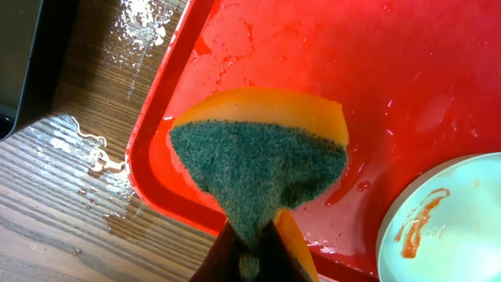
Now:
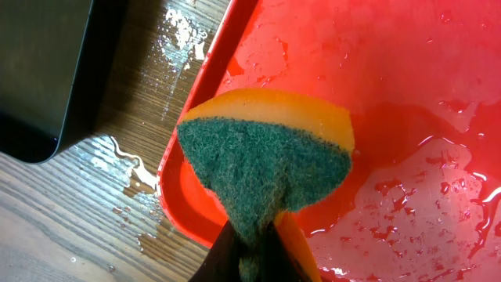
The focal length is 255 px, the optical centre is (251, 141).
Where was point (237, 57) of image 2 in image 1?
[204, 37]
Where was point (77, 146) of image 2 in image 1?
[32, 126]
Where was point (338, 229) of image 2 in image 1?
hidden
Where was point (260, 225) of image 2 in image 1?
on the gripper
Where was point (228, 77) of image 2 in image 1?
[195, 56]
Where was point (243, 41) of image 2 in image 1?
[210, 20]
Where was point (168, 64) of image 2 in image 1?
[133, 41]
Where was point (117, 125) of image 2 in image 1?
[78, 104]
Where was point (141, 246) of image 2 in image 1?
[109, 226]
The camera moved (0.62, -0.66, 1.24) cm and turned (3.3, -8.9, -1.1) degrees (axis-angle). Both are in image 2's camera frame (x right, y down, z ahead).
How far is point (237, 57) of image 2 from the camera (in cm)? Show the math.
In image 1: (204, 37)
Lens distortion: small
With the camera's turn undone = (204, 37) rotated by (-3.3, 8.9, 1.1) degrees = (246, 55)
Parallax in x = 246 − 237 = 9 px, too small to triangulate
Depth ≈ 18.4 cm
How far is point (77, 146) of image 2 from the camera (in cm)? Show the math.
In image 1: (32, 126)
Lens distortion: small
With the camera's turn undone = (32, 126) rotated by (-3.3, 8.9, 1.1) degrees = (94, 138)
Parallax in x = 94 − 77 = 17 px
Pixels from centre = 94 − 251 = -157 px
Depth = (focal length × move right − pixels from centre × move ahead) / parallax = (255 × 0.62 − (-157) × 1.24) / 17 = (158.1 − (-194.68)) / 17 = 352.78 / 17 = 20.8 cm
